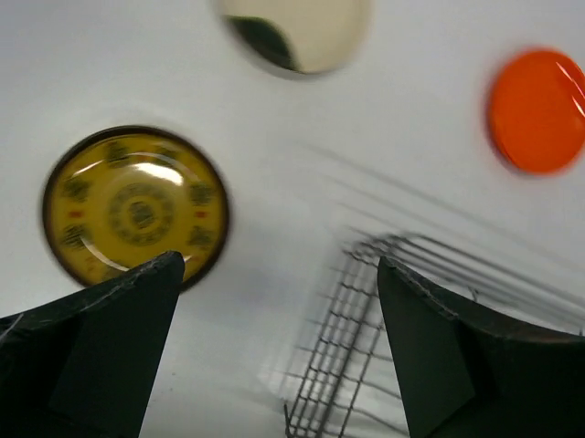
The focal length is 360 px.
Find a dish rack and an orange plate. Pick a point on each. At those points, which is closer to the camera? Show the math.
Dish rack: at (345, 383), depth ≈ 39.6 cm
Orange plate: at (537, 104), depth ≈ 44.2 cm
Compare the depths: 39.6 < 44.2
Closer: dish rack
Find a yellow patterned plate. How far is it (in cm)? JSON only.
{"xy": [132, 195], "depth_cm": 31.3}
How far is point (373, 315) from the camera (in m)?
0.399
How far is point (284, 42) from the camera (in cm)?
33.9
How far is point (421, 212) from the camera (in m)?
0.410
